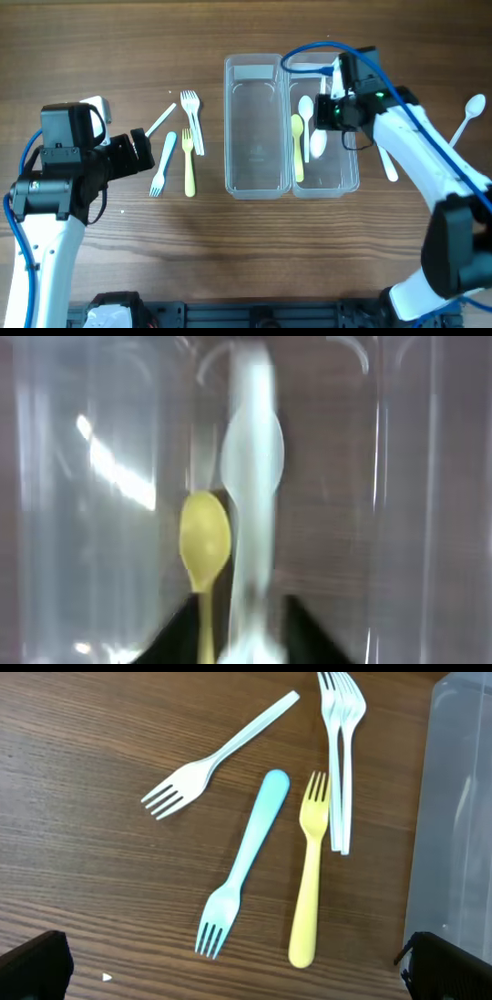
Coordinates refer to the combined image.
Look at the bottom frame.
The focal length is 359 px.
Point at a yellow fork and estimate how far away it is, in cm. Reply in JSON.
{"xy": [307, 871], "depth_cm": 29.6}
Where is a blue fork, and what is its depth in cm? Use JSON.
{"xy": [243, 862], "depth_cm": 28.7}
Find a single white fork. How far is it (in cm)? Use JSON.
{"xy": [218, 754], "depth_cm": 29.2}
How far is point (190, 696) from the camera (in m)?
0.296
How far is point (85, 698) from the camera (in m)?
0.279
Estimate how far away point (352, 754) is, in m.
0.321
